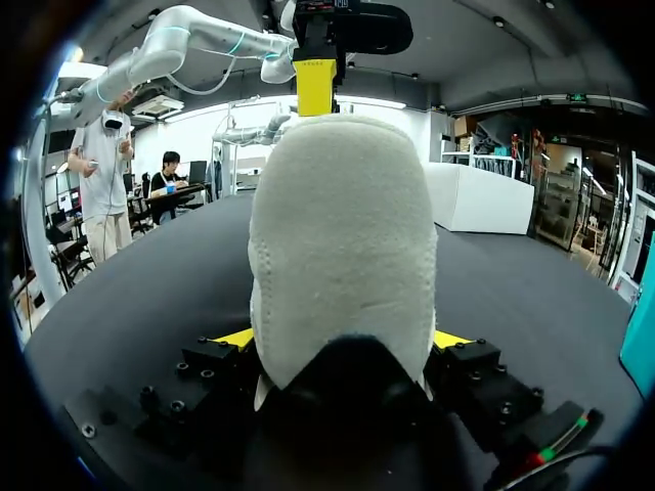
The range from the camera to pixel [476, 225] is 409 millimetres.
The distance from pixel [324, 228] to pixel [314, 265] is 11 millimetres.
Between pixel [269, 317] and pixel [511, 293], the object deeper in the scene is pixel [511, 293].
